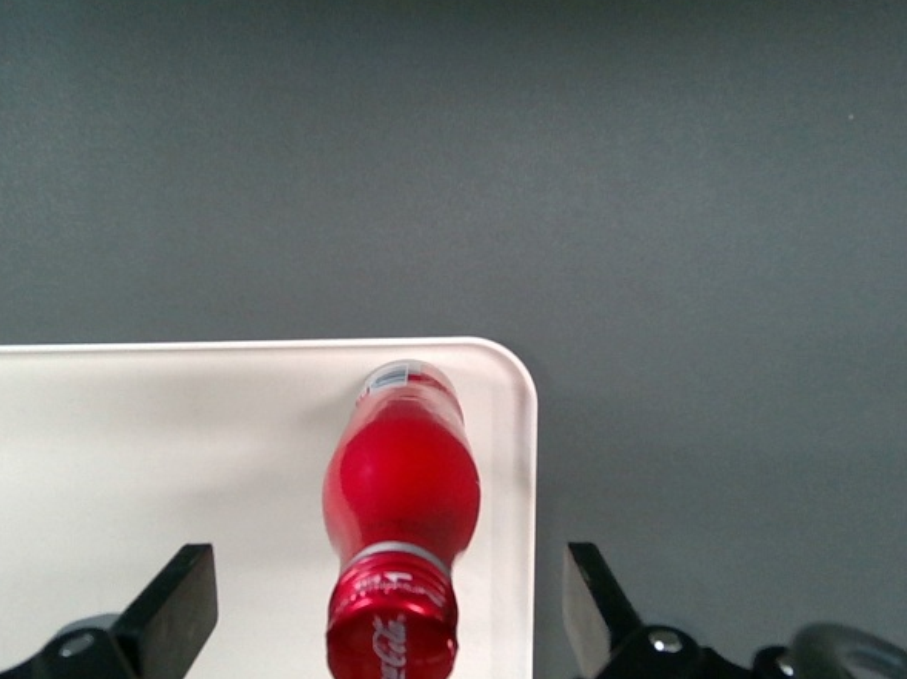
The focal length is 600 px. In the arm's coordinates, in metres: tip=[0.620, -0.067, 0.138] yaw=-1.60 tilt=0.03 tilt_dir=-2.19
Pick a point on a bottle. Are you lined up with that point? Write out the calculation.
Bottle: pixel (401, 511)
Spot straight below the gripper: (384, 554)
Gap right in the image ≈ 0.005 m
Gap up in the image ≈ 0.013 m
Image right, in the arm's axes = (cos(yaw), sin(yaw)) = (cos(-1.60), sin(-1.60)) = (-0.029, -1.000)
Image up, in the arm's axes = (-sin(yaw), cos(yaw)) = (1.000, -0.029)
Move = gap right × image right + gap up × image up = 0.005 × (-0.029, -1.000) + 0.013 × (1.000, -0.029) = (0.013, -0.005) m
Target = tip + move = (0.620, -0.067) + (0.013, -0.005) = (0.633, -0.072) m
Length of the move = √(0.013² + (-0.005)²) = 0.014 m
Lined up (within 0.02 m)? 0.014 < 0.02, so yes
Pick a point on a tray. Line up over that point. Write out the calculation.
Tray: pixel (108, 459)
Spot straight below the gripper: (384, 554)
Gap right in the image ≈ -0.145 m
Gap up in the image ≈ -0.018 m (as if seen from straight overhead; perspective puts the point's pixel above the landing spot)
Image right, in the arm's axes = (cos(yaw), sin(yaw)) = (cos(-1.60), sin(-1.60)) = (-0.029, -1.000)
Image up, in the arm's axes = (-sin(yaw), cos(yaw)) = (1.000, -0.029)
Move = gap right × image right + gap up × image up = -0.145 × (-0.029, -1.000) + (-0.018) × (1.000, -0.029) = (-0.014, 0.146) m
Target = tip + move = (0.620, -0.067) + (-0.014, 0.146) = (0.606, 0.079) m
Length of the move = √((-0.014)² + 0.146²) = 0.147 m
Lined up before moving (within 0.02 m)? 0.147 ≥ 0.02, so no
